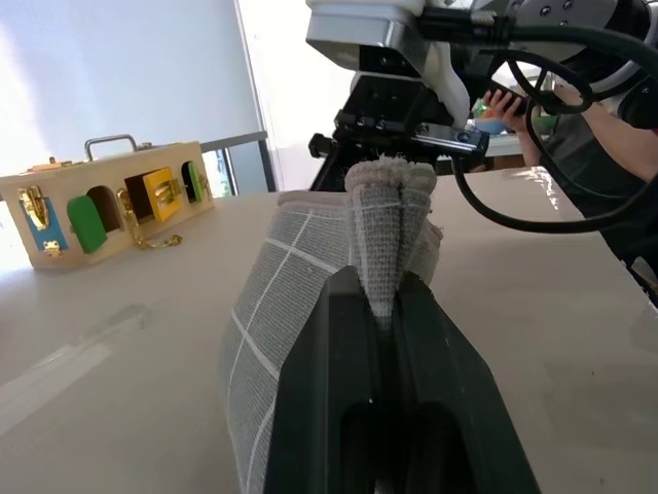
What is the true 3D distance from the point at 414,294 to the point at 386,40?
117 millimeters
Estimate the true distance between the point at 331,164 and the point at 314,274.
95 millimeters
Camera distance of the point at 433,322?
69 millimeters
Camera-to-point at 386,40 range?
153 millimeters
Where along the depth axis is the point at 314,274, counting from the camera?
129 millimeters
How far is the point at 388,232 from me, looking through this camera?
77 millimeters
